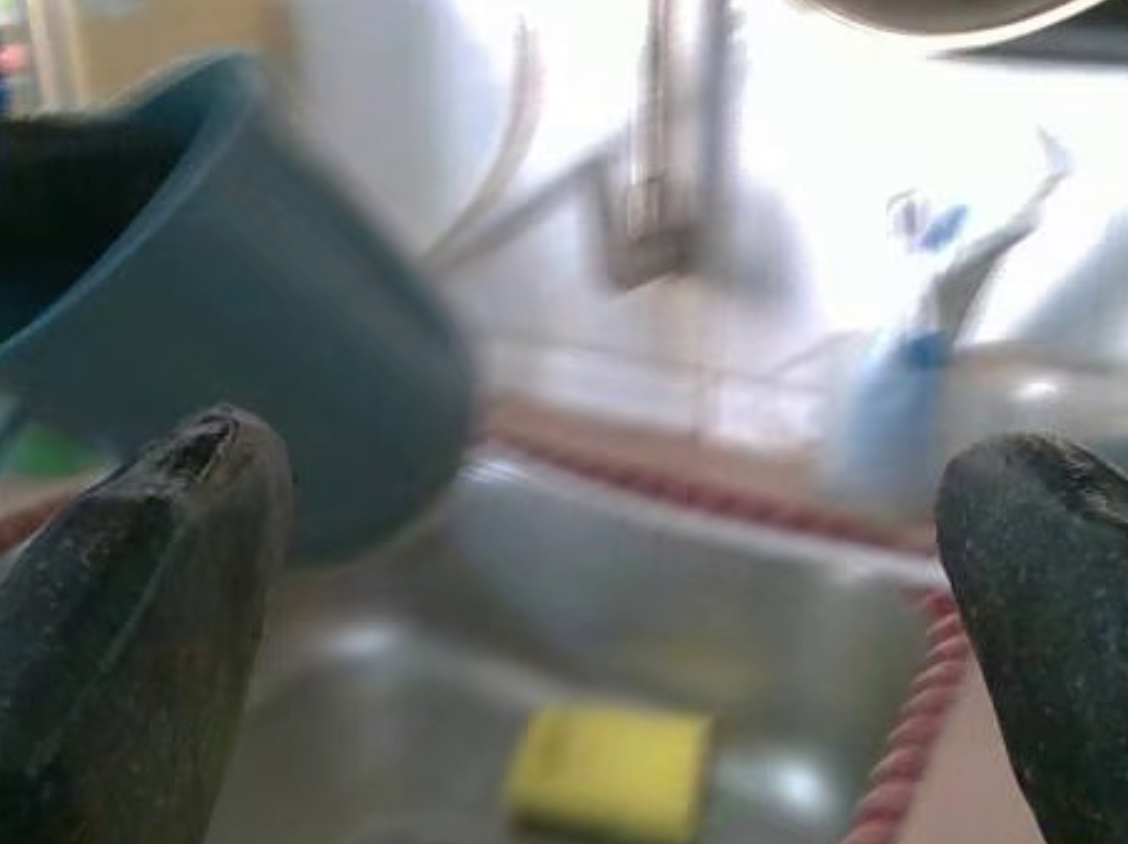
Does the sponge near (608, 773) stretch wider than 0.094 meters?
no
